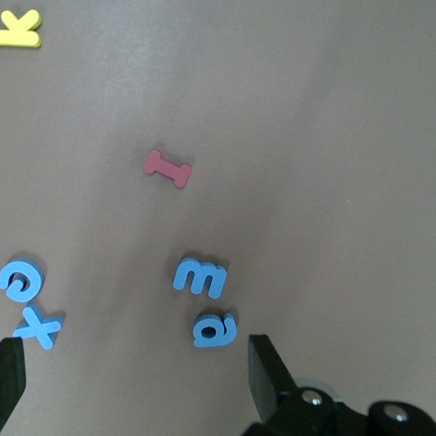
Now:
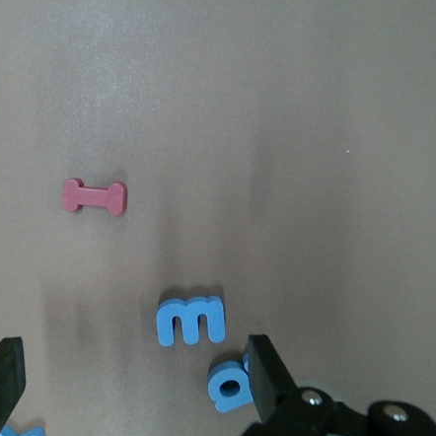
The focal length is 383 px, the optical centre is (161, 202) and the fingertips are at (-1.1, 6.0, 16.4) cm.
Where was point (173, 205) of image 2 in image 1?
[218, 194]
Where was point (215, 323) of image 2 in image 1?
[216, 284]
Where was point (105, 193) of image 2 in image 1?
[176, 169]
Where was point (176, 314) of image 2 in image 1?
[192, 269]
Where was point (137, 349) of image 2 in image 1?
[153, 285]
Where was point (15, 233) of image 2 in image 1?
[98, 173]
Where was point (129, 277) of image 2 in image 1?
[168, 233]
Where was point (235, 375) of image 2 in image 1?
[215, 324]
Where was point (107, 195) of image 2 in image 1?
[177, 171]
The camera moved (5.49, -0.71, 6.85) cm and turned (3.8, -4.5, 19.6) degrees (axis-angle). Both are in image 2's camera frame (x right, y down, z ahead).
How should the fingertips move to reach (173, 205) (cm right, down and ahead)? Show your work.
Same point in image 1: (218, 194)
Lens distortion: small
Without the rotation = (218, 194) rotated by (-3.8, 4.5, -19.6) degrees = (247, 195)
Parallax in x = 247 - 173 = 74 px
Pixels from centre = 247 - 161 = 86 px
Depth = (focal length * move right - pixels from centre * move ahead) / parallax = (383 * 5.49 - 86 * 6.85) / 74 = (2102.67 - 589.1) / 74 = 1513.57 / 74 = 20.5 cm
Right of the camera = (x - centre x) * depth / focal length = (173 - 161) * 20.5 / 383 = 0.6 cm
Down from the camera = (y - centre y) * depth / focal length = (205 - 202) * 20.5 / 383 = 0.2 cm
From the fingertips = (right, down, depth) - fingertips = (0.6, 0.2, 20.5) - (-1.1, 6.0, 16.4) = (1.7, -5.8, 4.1) cm
Is that point where the fingertips would close? no
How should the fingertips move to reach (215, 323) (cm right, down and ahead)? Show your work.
Same point in image 1: (216, 284)
Lens distortion: small
Without the rotation = (216, 284) rotated by (-3.8, 4.5, -19.6) degrees = (277, 283)
Parallax in x = 277 - 215 = 62 px
Pixels from centre = 277 - 161 = 116 px
Depth = (focal length * move right - pixels from centre * move ahead) / parallax = (383 * 5.49 - 116 * 6.85) / 62 = (2102.67 - 794.6) / 62 = 1308.07 / 62 = 21.1 cm
Right of the camera = (x - centre x) * depth / focal length = (215 - 161) * 21.1 / 383 = 3.0 cm
Down from the camera = (y - centre y) * depth / focal length = (323 - 202) * 21.1 / 383 = 6.7 cm
From the fingertips = (right, down, depth) - fingertips = (3.0, 6.7, 21.1) - (-1.1, 6.0, 16.4) = (4.1, 0.7, 4.7) cm
Is that point where the fingertips would close? no
